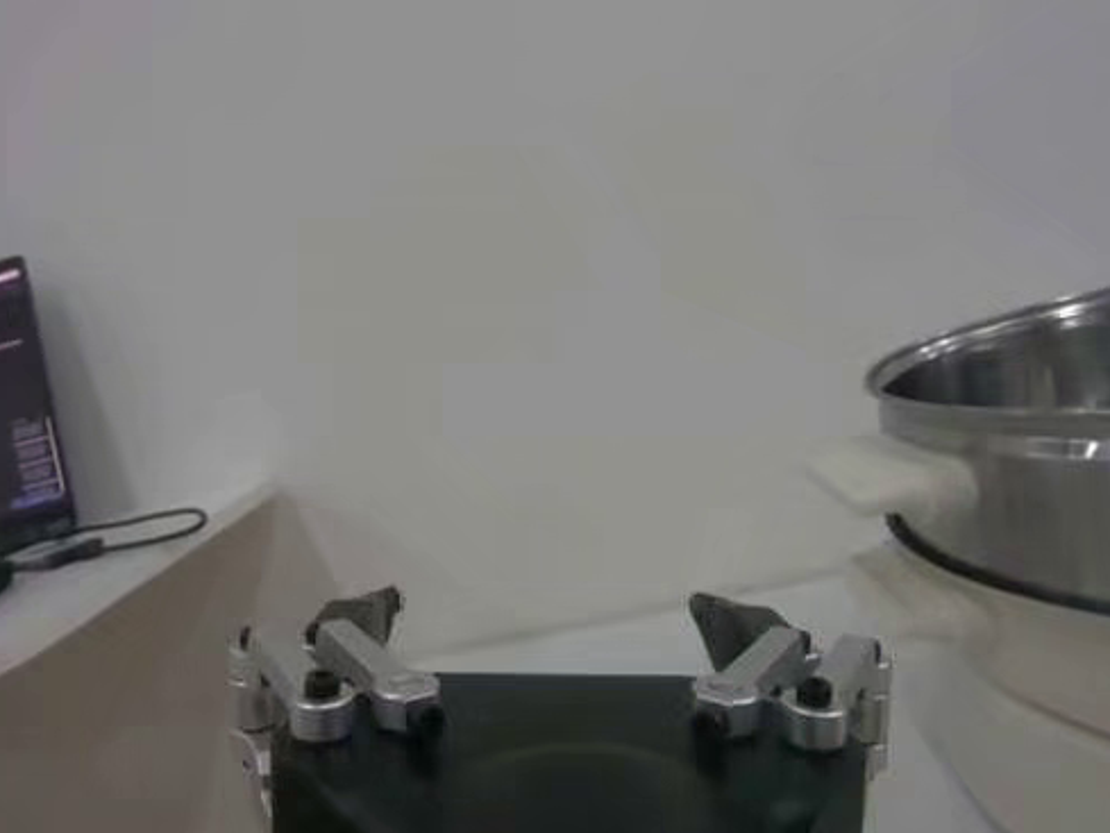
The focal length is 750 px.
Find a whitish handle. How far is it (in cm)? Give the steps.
Pixel: (886, 477)
Endpoints: (811, 473), (974, 481)
Size in pixels = √((974 - 811)² + (481 - 473)²) = 163 px
Actual size ≈ 7.1 cm
Distance from the camera = focal length × actual size / size in pixels = 750 × 7.1 / 163 = 32.7 cm
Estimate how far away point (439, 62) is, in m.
0.630
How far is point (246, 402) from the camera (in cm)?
69.4
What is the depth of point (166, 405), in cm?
70.4
